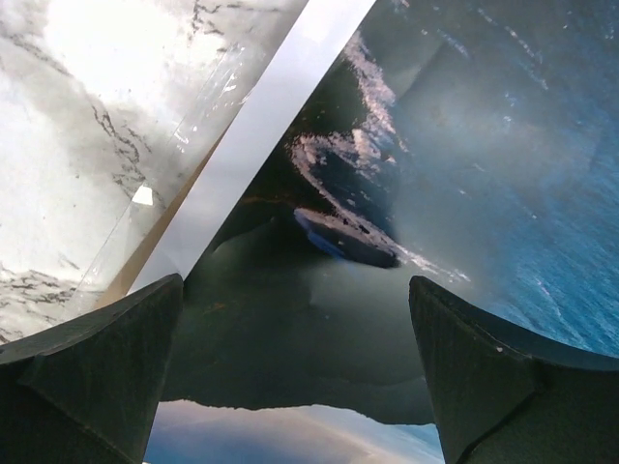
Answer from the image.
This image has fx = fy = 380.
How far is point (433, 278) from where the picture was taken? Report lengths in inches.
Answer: 6.6 inches.
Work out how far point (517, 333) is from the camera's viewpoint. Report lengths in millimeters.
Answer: 88 millimeters from the camera.
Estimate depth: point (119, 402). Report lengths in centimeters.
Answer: Close to 10.0 centimeters.
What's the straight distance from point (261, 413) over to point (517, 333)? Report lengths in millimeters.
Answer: I'd say 144 millimeters.
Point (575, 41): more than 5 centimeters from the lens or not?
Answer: yep
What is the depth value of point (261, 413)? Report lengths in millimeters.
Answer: It's roughly 191 millimeters from the lens.
